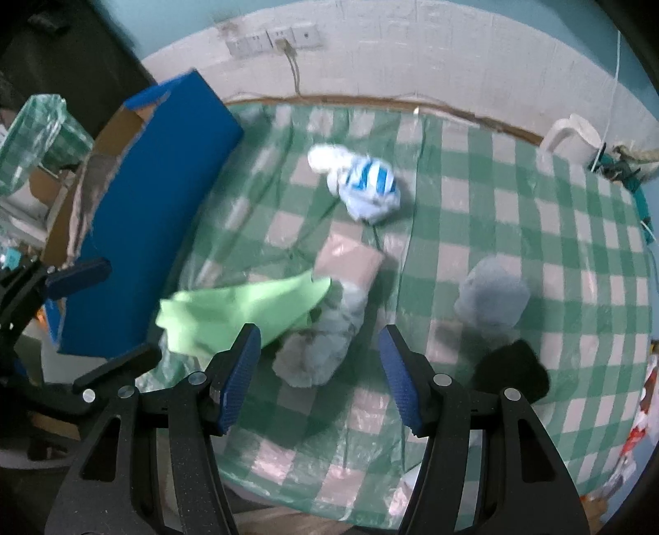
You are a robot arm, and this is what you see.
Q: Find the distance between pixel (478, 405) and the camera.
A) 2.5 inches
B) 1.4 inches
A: A)
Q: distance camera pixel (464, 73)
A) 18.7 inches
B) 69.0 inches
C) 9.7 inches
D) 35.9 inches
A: A)
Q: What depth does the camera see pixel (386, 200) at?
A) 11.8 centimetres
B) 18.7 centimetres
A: B)
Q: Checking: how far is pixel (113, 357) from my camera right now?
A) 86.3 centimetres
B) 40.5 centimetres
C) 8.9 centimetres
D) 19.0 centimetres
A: D)
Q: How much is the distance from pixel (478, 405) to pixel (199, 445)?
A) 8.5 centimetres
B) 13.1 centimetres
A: A)
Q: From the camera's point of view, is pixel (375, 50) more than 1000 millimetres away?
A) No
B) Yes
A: A)
